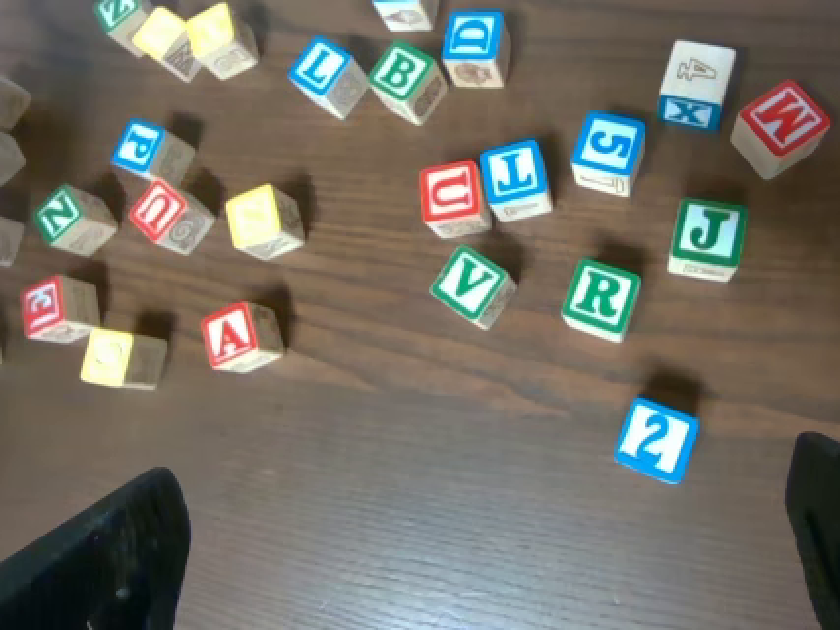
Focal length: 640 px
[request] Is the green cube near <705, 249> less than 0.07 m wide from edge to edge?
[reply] yes
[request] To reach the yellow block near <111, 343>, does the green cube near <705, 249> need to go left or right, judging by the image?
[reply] left
